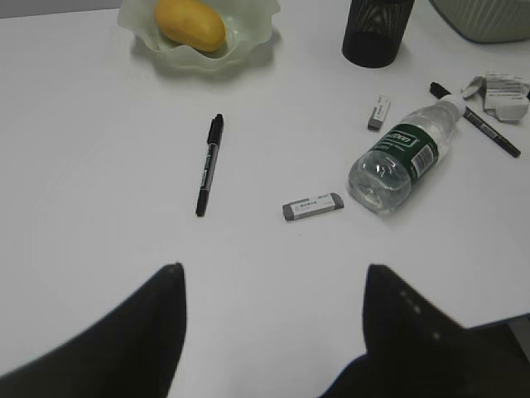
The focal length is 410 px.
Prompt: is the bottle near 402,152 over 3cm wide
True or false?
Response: True.

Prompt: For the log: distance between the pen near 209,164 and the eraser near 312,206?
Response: Approx. 12.2cm.

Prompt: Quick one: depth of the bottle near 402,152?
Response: Approx. 38.1cm.

